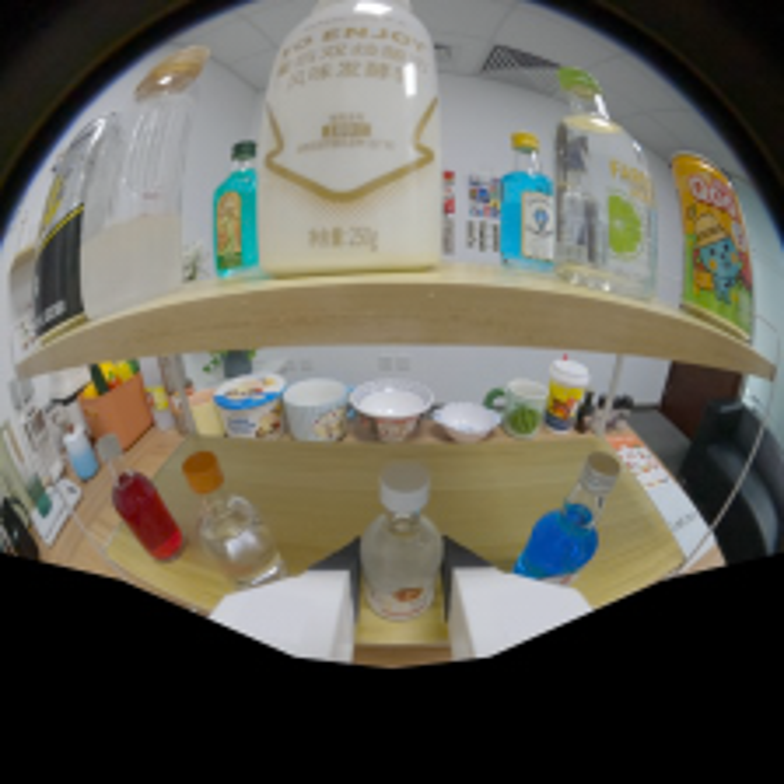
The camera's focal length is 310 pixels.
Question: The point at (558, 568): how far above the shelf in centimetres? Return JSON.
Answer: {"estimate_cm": 4.5}

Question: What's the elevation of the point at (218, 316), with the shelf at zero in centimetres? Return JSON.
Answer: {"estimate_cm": 16.5}

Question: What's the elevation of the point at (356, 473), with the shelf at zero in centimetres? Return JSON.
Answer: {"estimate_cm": 0.0}

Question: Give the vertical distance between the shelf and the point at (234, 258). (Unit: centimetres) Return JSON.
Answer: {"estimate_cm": 18.1}

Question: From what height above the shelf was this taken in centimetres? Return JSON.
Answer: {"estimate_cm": 17.3}

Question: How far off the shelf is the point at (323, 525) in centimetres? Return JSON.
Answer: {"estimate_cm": 0.0}

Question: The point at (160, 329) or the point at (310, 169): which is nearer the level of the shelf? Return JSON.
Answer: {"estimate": "point at (160, 329)"}

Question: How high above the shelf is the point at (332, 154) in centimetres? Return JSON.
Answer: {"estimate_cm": 19.8}

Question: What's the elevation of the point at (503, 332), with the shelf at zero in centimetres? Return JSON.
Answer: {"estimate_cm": 16.1}

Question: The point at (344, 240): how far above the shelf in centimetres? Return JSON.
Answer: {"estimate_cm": 17.7}

